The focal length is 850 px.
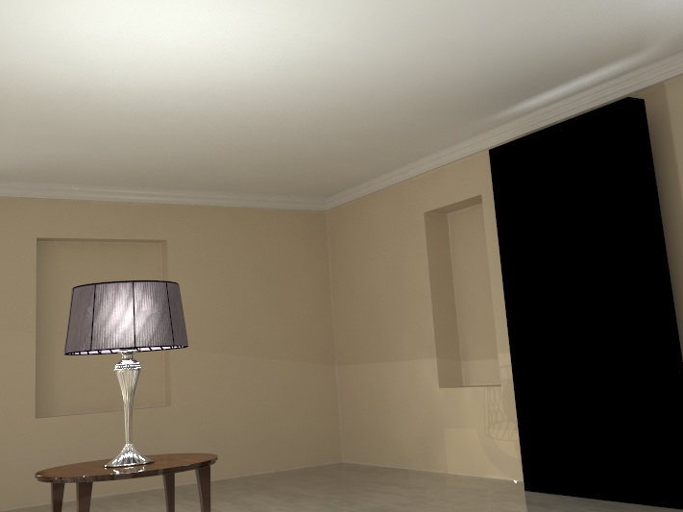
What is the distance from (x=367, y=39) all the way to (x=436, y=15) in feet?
1.30

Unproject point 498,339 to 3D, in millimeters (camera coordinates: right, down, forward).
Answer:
(1074, 569, 5872)

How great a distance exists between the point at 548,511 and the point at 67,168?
4020mm

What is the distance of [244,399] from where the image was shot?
23.8ft

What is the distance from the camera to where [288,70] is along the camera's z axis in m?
4.45

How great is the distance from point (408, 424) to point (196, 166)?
8.49 ft

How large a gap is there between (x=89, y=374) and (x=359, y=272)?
2.34 metres

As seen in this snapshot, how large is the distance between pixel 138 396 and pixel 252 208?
1.83m

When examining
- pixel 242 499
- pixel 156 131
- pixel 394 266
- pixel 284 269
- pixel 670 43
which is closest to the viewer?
pixel 670 43

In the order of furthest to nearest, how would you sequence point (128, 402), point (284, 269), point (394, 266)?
point (284, 269), point (394, 266), point (128, 402)

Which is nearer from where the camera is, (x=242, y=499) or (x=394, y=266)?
(x=242, y=499)

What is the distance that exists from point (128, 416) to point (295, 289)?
4290mm

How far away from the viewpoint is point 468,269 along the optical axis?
6.51 meters

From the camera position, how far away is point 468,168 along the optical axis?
20.1ft

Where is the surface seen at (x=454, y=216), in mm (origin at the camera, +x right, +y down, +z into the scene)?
(889, -310, 6649)

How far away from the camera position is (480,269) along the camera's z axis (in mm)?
6379

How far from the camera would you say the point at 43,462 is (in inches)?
251

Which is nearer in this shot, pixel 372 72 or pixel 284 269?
pixel 372 72

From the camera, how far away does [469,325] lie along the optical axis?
650cm

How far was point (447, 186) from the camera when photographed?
6.36 m

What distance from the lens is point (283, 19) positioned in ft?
12.4

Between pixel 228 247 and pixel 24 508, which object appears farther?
pixel 228 247

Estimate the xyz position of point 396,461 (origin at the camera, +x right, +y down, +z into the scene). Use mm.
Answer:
(438, 1629, 6922)
